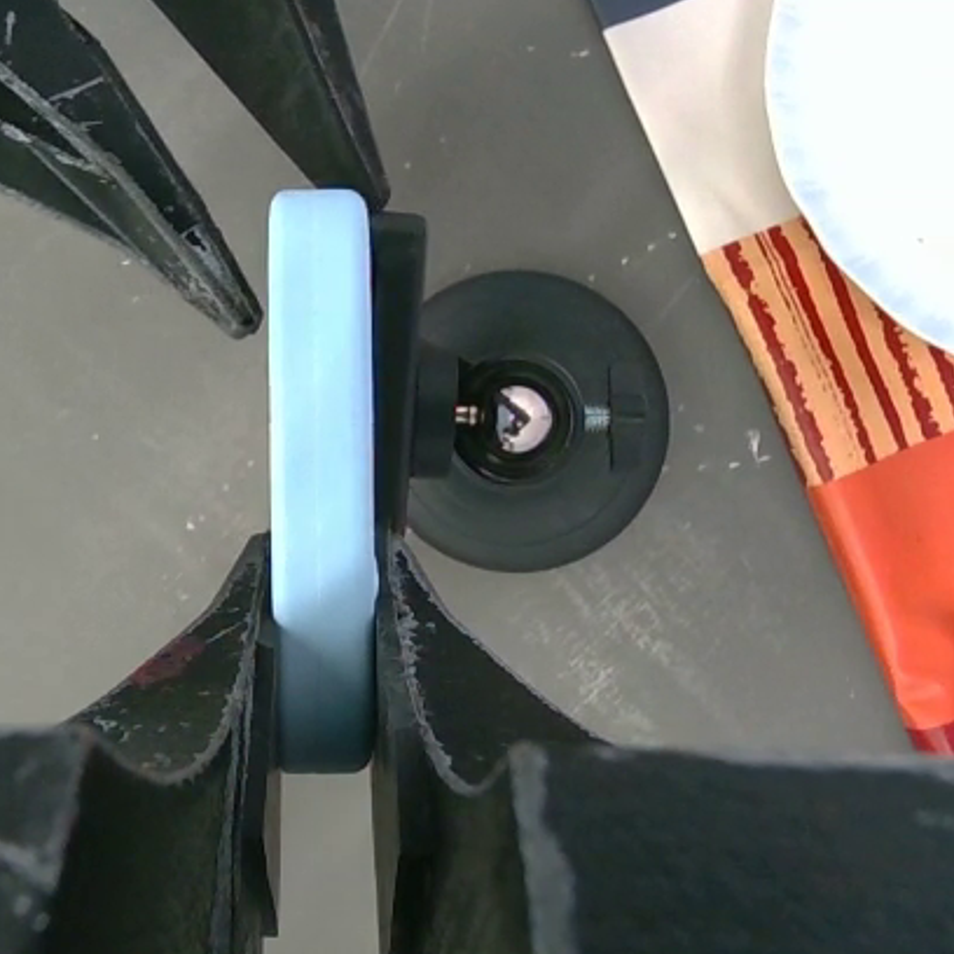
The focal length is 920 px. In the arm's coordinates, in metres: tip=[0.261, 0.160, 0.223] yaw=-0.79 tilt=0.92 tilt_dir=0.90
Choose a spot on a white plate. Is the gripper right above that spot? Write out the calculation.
White plate: at (938, 26)
Going straight down, the gripper lands at: (427, 505)
Gap right in the picture ≈ 0.174 m
Gap up in the picture ≈ 0.163 m
Picture right, in the arm's axes = (cos(yaw), sin(yaw)) = (cos(-0.79), sin(-0.79)) = (0.704, -0.710)
Picture up, in the arm's axes = (-sin(yaw), cos(yaw)) = (0.710, 0.704)
Move = gap right × picture right + gap up × picture up = 0.174 × (0.704, -0.710) + 0.163 × (0.710, 0.704) = (0.238, -0.009) m
New position = tip + move = (0.261, 0.160) + (0.238, -0.009) = (0.499, 0.151) m
Distance to move = √(0.238² + (-0.009)²) = 0.238 m
Lined up (within 0.02 m)? 0.238 ≥ 0.02, so no
